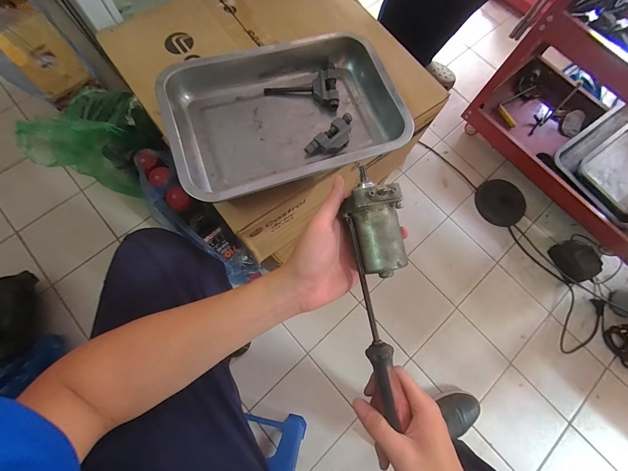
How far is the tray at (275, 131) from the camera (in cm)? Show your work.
Edges: (170, 147), (393, 84)
True span parallel to the image plane ≈ 32.2 cm
Span in pixels = √((393 − 170)² + (147 − 84)²) = 232 px
Focal length ≈ 280 px
Distance = focal length × true span ÷ span in pixels = 280 × 32.2 ÷ 232 = 38.9 cm
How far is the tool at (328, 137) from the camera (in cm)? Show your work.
Edges: (307, 155), (352, 117)
True span parallel to the image plane ≈ 8.5 cm
Span in pixels = √((352 − 307)² + (155 − 117)²) = 59 px
Distance = focal length × true span ÷ span in pixels = 280 × 8.5 ÷ 59 = 40.3 cm
